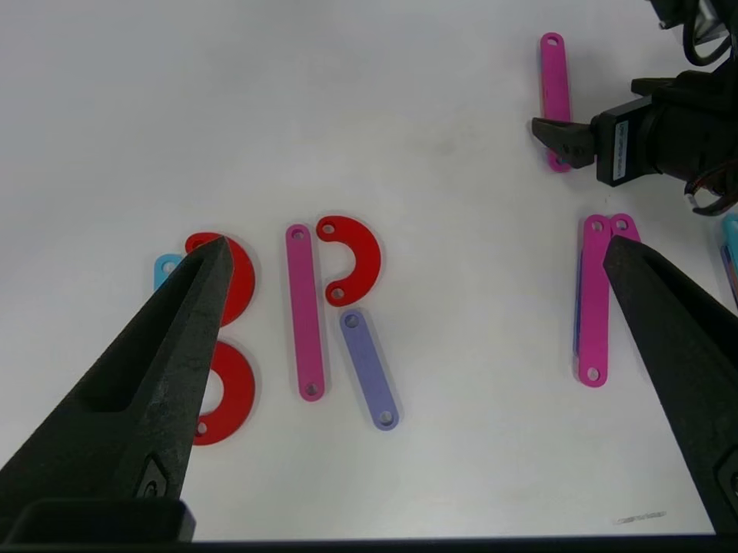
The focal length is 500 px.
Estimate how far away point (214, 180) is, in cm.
38.8
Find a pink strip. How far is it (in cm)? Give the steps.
Position in the image: (309, 362)
Edges: (297, 224), (313, 401)
Span in pixels = sqrt((313 - 297)**2 + (401 - 224)**2) = 178 px
True span ~ 13.0 cm
Depth = focal length * true span / span in pixels = 500 * 13.0 / 178 = 36.5 cm
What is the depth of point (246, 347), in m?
0.353
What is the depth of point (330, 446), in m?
0.337
